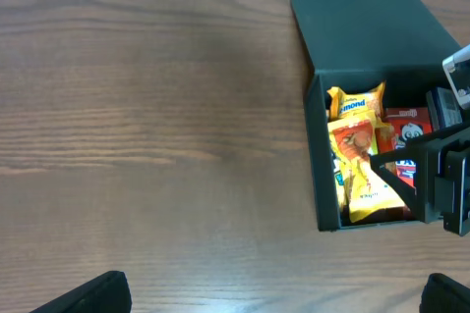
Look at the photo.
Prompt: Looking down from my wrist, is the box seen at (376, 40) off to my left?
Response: no

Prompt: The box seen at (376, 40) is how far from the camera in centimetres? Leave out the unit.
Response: 41.2

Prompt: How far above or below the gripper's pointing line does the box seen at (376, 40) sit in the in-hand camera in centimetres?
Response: up by 5.0

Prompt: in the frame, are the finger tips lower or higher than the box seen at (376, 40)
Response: lower

